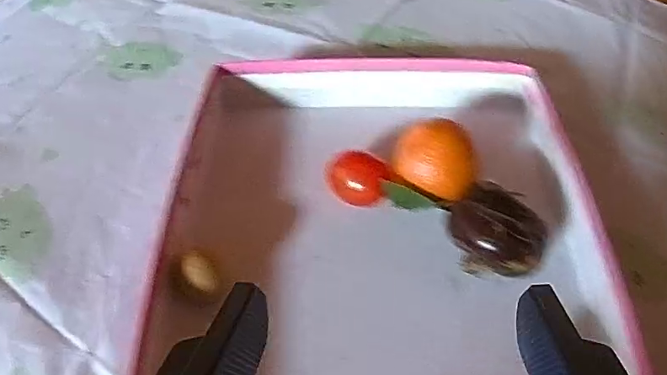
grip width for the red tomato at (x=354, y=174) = 2.8 cm
